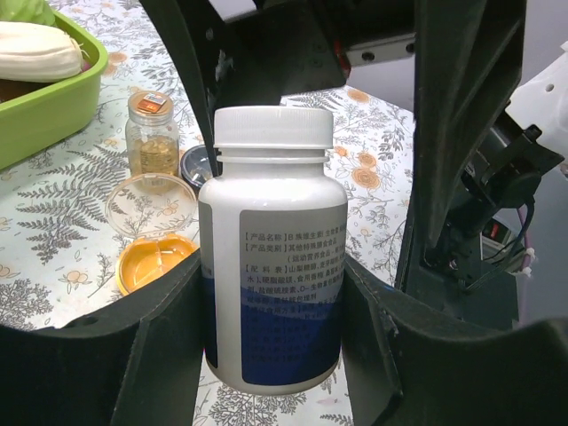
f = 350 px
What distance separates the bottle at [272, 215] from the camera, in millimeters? 96mm
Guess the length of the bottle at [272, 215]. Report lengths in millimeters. 87mm
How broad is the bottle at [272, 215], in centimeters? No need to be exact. 4cm
